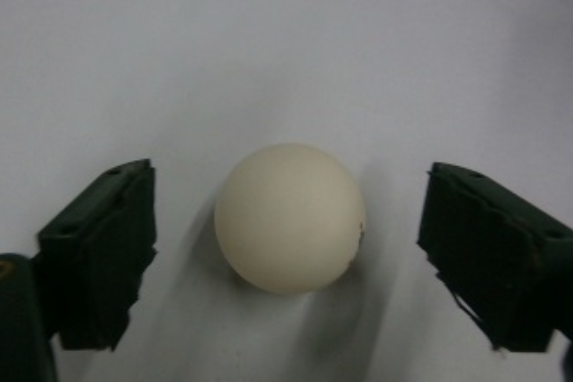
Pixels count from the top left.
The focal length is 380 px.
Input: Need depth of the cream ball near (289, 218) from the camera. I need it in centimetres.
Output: I'd estimate 8.5 cm.
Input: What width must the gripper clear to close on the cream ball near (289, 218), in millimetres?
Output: Probably around 37 mm.
